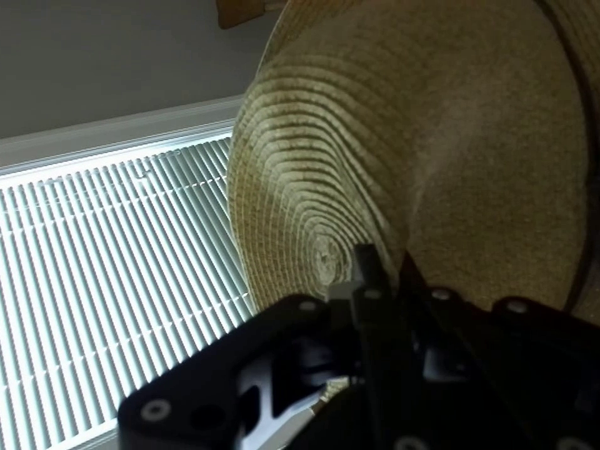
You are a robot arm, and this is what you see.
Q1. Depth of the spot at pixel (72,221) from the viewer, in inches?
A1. It's roughly 37.3 in from the lens.

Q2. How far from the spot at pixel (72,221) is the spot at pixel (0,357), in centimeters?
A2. It comes to 29.5 cm.

